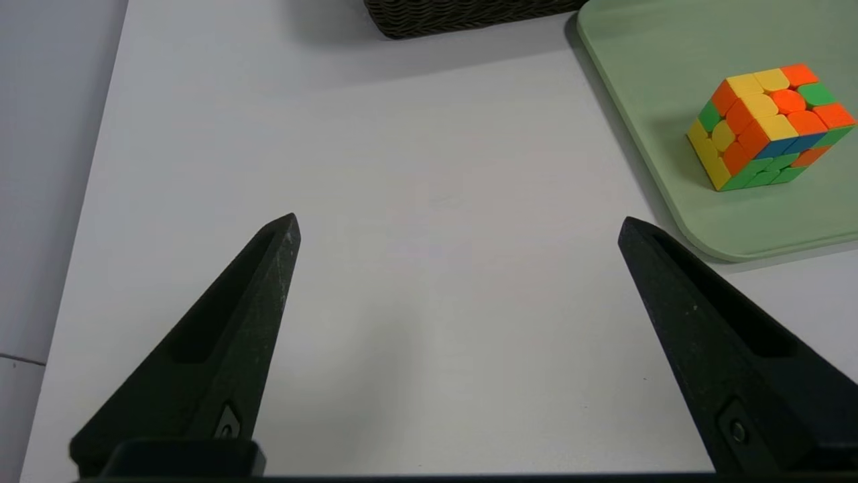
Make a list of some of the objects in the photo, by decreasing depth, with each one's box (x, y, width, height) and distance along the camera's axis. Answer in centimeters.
green tray: [578, 0, 280, 262], 36.1 cm
colorful puzzle cube: [687, 64, 168, 127], 25.9 cm

